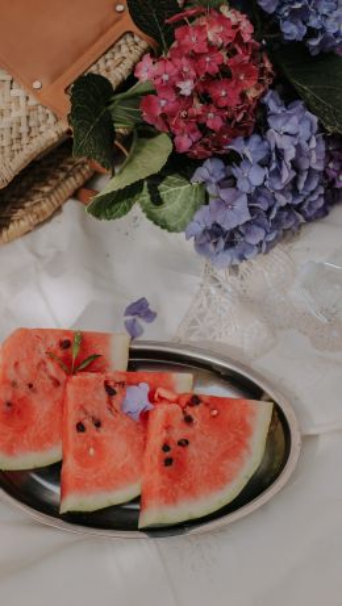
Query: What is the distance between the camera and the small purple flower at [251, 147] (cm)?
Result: I'd say 141.8 cm.
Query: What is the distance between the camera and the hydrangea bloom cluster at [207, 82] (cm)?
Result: I'd say 136.9 cm.
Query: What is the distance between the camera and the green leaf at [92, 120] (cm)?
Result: I'd say 142.2 cm.
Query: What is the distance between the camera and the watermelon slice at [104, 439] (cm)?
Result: I'd say 131.9 cm.
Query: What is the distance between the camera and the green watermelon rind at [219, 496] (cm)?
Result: I'd say 128.7 cm.
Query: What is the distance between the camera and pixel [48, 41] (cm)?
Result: I'd say 150.4 cm.
